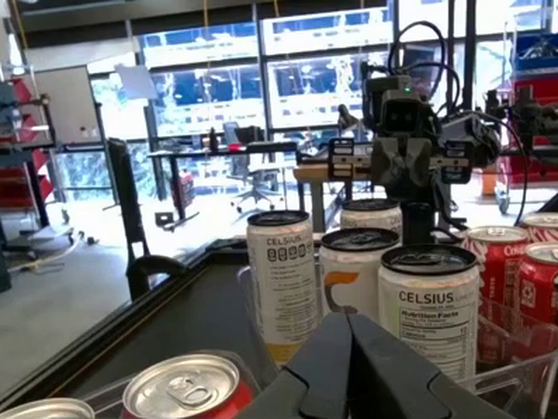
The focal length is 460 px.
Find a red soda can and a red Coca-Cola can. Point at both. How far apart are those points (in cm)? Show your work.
Red soda can: pixel (190, 387), depth ≈ 24.3 cm
Red Coca-Cola can: pixel (551, 227), depth ≈ 42.9 cm
Difference across the image ≈ 31.1 cm
Depth difference = 42.9 - 24.3 = 18.6 cm
Distance = sqrt(difference across the image^2 + depth difference^2) = sqrt(31.1^2 + 18.6^2) = 36.2 cm
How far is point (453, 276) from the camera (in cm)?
28.3
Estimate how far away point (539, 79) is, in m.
2.08
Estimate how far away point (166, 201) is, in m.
4.23
